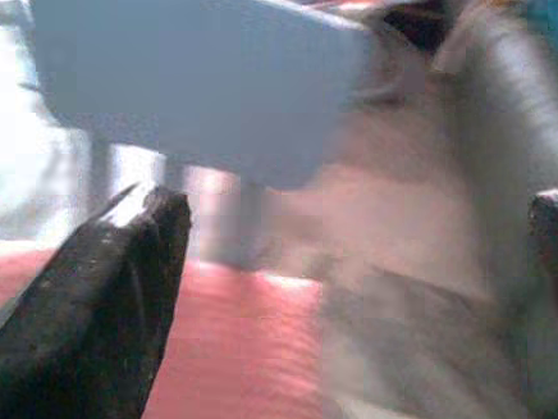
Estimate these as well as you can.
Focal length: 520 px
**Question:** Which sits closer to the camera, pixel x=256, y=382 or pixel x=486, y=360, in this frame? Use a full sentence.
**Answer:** Depth-wise, of pixel x=256, y=382 and pixel x=486, y=360, the nearer is pixel x=256, y=382.

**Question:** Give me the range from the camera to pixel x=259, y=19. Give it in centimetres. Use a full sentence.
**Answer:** The estimated depth of pixel x=259, y=19 from the camera is 46 cm.

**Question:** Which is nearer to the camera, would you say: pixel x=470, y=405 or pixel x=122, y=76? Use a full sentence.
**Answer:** Of pixel x=470, y=405 and pixel x=122, y=76, the one in front from the camera's view is pixel x=122, y=76.

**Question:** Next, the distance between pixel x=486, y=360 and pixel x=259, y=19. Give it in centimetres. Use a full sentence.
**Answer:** Pixel x=486, y=360 and pixel x=259, y=19 are 76 cm apart.

